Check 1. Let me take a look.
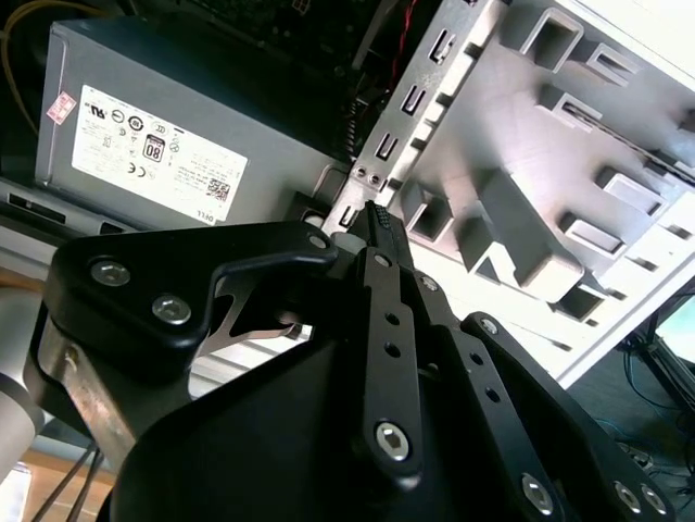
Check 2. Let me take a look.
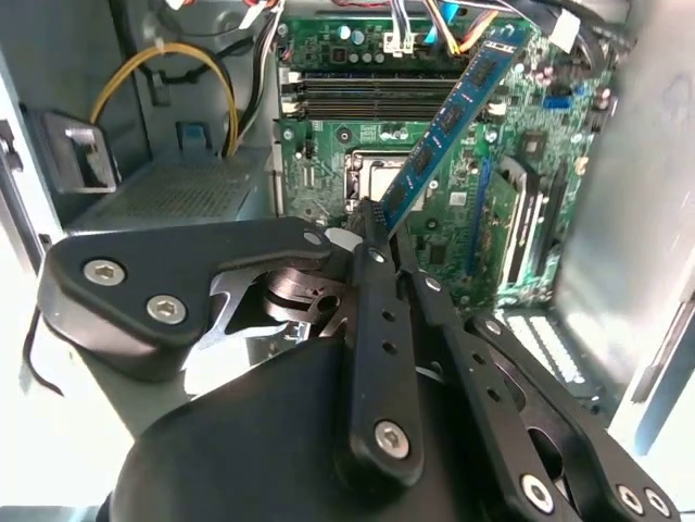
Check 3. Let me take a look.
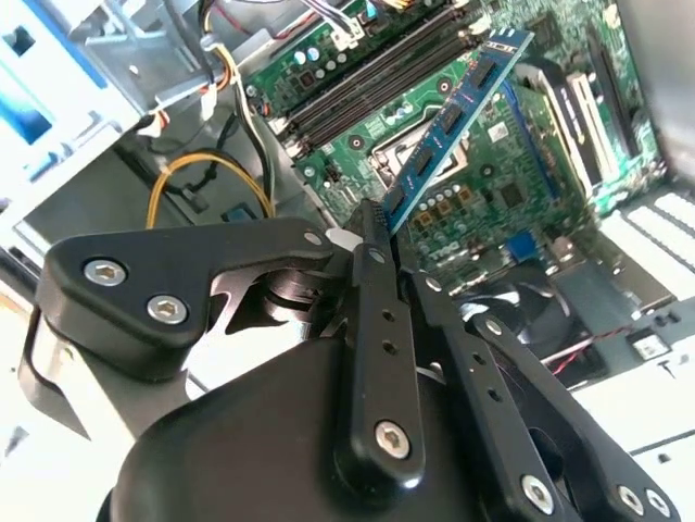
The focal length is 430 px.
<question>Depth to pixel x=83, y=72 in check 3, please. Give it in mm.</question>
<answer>~161 millimetres.</answer>
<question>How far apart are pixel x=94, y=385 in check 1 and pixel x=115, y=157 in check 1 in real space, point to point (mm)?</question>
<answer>~164 millimetres.</answer>
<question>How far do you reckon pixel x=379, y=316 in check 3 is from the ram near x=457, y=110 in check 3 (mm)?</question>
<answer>~89 millimetres.</answer>
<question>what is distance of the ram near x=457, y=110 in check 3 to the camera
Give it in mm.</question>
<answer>~147 millimetres.</answer>
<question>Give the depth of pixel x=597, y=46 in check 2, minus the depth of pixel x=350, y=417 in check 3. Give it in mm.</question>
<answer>180 millimetres.</answer>
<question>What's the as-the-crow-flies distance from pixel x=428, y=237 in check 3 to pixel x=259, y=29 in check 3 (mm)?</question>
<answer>~206 millimetres.</answer>
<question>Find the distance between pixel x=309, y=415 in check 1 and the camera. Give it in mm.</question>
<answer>~72 millimetres.</answer>
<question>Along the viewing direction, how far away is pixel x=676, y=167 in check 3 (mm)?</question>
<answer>~327 millimetres.</answer>
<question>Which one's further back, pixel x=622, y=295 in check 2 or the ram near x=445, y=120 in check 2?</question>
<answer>Pixel x=622, y=295 in check 2.</answer>
